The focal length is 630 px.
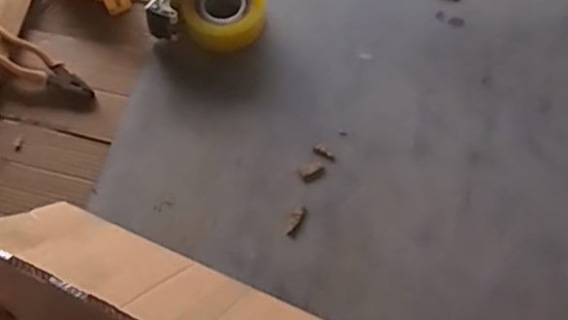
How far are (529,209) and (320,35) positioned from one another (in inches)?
15.43

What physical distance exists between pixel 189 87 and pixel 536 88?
50.3cm

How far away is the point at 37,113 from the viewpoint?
0.911 metres

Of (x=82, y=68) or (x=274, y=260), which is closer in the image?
(x=274, y=260)

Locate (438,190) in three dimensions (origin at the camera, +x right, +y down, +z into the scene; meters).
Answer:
(0.200, 0.039, 0.835)

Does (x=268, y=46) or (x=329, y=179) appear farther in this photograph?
(x=268, y=46)

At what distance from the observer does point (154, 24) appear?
96.0 cm

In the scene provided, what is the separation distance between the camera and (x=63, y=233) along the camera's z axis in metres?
0.727

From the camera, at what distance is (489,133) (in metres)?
0.897

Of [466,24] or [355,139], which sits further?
[466,24]

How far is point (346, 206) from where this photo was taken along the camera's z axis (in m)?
0.845

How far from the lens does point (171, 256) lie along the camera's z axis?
0.779 metres

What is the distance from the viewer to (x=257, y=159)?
0.881m

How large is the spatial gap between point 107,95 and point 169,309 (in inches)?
15.93

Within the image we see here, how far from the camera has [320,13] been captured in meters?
0.997

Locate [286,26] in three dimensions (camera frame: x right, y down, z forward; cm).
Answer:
(0.2, -20.9, 97.7)

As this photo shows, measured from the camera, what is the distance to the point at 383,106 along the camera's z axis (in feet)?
2.999

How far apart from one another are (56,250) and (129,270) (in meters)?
0.082

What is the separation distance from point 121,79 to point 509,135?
0.568 m

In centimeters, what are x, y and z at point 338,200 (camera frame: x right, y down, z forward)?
(7.2, 5.3, 84.9)

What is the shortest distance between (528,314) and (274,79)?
1.499ft
